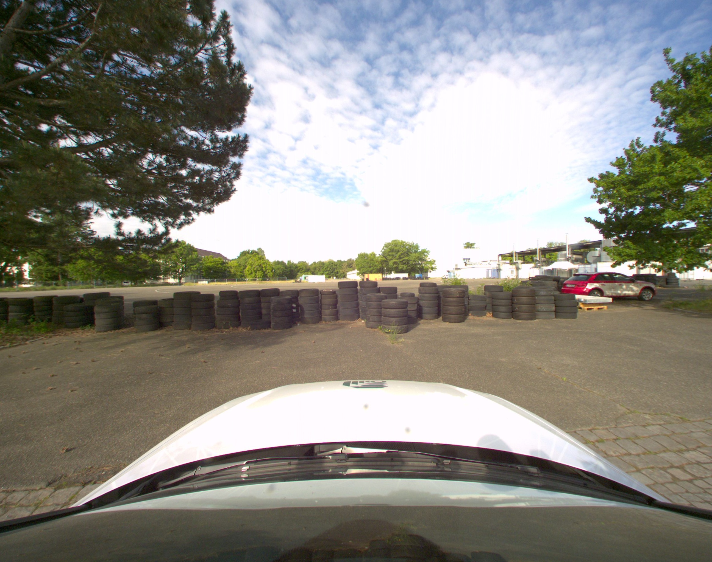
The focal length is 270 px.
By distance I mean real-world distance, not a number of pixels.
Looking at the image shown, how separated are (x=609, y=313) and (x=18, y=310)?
20999 mm

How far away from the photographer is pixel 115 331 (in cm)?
827

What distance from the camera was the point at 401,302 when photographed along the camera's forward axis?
6.69 metres

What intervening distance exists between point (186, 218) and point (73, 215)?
498 centimetres

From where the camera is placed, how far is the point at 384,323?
682 centimetres

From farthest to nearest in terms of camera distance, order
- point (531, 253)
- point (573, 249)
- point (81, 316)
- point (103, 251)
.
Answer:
point (531, 253) → point (573, 249) → point (103, 251) → point (81, 316)

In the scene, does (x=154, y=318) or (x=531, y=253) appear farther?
(x=531, y=253)

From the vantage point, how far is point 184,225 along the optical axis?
10.7m

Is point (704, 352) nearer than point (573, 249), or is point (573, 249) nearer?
point (704, 352)

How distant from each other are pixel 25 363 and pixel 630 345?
11878mm

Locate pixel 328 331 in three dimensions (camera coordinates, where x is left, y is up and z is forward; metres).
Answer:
(0.87, -1.38, 7.11)

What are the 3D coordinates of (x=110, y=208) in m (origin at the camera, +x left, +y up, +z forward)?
(5.12, 1.43, 5.45)

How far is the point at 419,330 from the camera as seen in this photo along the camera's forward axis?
7.07 meters

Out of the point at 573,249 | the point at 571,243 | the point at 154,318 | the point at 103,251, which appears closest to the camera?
the point at 154,318

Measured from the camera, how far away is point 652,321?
25.6 ft

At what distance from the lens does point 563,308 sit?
344 inches

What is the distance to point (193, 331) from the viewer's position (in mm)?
8010

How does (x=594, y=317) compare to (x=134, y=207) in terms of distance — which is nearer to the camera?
(x=134, y=207)

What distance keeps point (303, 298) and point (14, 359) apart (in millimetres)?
6128

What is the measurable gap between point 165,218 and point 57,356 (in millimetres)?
5847

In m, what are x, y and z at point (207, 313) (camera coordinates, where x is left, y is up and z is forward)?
(4.73, -1.03, 8.21)

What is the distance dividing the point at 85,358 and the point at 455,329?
8.25 meters

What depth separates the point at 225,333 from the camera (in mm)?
7651
